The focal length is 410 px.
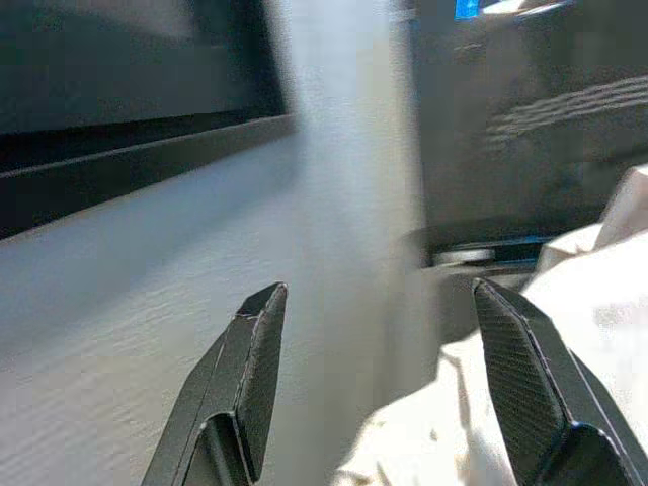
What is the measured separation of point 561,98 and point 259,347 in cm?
44.0

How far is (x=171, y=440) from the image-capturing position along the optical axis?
0.065 meters

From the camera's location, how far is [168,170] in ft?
0.774

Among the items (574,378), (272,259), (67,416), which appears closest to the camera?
(574,378)

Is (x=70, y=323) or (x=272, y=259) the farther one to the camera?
(x=272, y=259)

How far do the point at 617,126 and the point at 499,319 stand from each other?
416 millimetres

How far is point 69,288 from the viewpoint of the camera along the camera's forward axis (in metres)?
0.181

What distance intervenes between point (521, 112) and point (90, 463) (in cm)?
45.6

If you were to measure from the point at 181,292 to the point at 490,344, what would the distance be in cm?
20.8

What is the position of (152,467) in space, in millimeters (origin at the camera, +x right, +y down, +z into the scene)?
(-26, 36, 63)

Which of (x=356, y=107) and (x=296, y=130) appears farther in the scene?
(x=356, y=107)

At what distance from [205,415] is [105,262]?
16.0 centimetres

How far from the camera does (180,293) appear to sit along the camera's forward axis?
259 millimetres

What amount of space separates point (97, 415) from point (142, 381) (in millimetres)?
30

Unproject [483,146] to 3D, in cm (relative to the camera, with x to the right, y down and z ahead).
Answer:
(17.3, -9.9, 43.6)

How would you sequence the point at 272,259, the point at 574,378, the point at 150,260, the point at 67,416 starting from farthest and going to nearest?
the point at 272,259 → the point at 150,260 → the point at 67,416 → the point at 574,378

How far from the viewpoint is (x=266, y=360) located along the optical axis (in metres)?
0.089

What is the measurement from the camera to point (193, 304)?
272mm

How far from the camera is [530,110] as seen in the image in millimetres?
415

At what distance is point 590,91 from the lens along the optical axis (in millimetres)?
396

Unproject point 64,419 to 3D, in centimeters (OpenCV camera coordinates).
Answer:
(-11.6, 8.2, 18.1)

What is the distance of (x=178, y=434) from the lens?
0.217 ft
